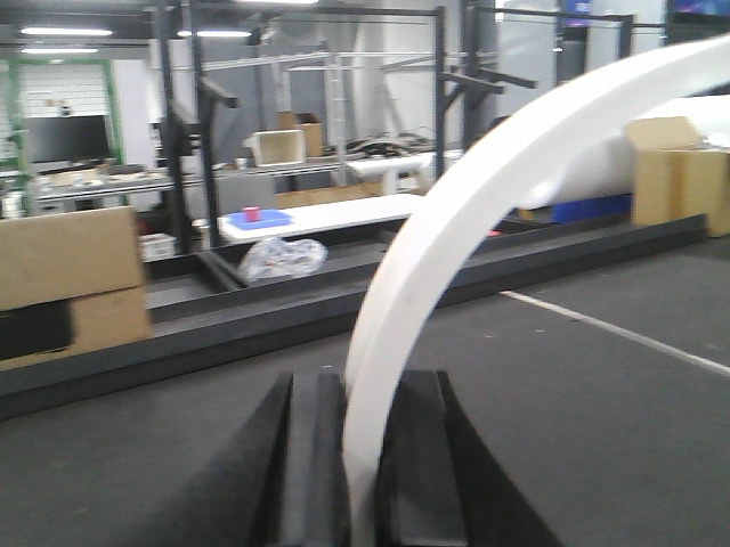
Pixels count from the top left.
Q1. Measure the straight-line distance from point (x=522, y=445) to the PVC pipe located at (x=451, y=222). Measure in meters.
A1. 0.658 m

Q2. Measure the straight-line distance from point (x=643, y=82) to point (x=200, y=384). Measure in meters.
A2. 0.861 m

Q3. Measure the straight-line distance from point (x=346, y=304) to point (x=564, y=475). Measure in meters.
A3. 0.493 m

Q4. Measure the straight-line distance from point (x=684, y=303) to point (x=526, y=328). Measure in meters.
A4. 0.356 m

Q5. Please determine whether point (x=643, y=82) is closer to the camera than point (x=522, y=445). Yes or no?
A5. Yes

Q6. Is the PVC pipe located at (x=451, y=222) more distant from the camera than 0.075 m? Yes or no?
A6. Yes

